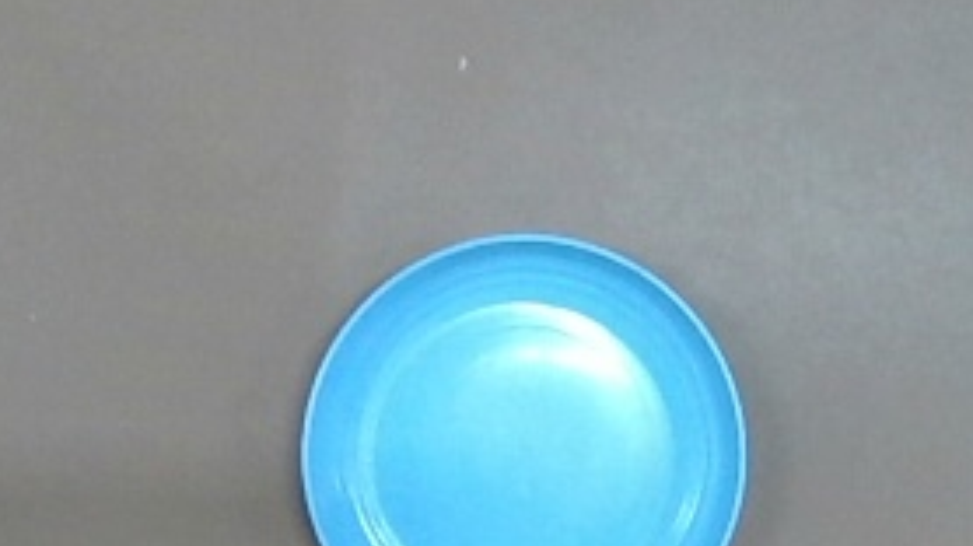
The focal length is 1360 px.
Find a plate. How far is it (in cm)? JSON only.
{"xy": [526, 432], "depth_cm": 61.5}
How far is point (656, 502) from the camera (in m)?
0.613
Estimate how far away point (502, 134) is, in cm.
61.1
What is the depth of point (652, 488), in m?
0.613
